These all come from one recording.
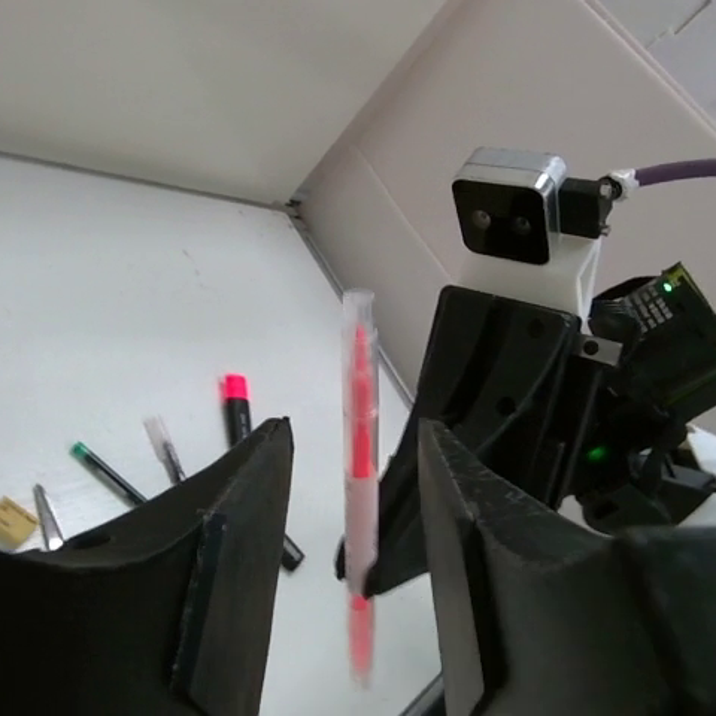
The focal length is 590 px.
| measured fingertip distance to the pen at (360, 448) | 0.8 inches. |
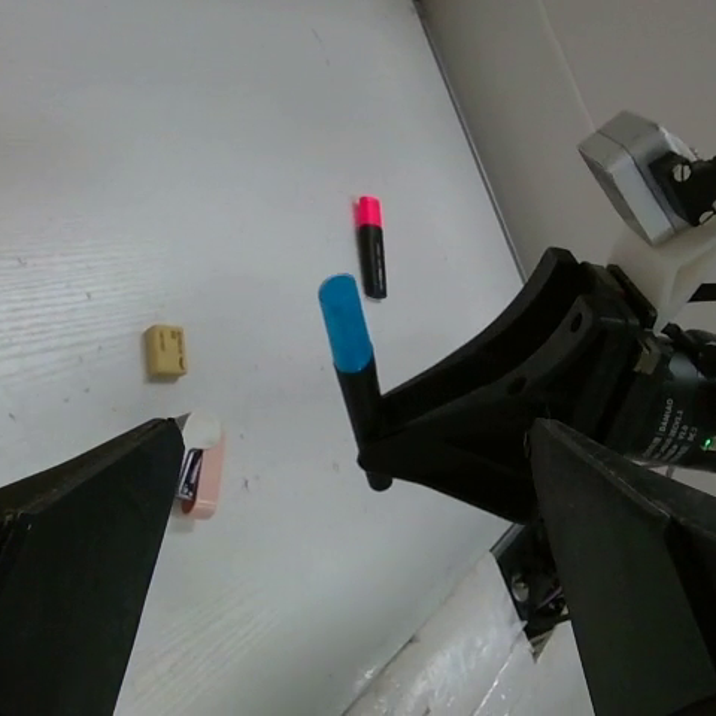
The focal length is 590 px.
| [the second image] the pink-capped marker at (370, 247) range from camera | 22.6 inches. |
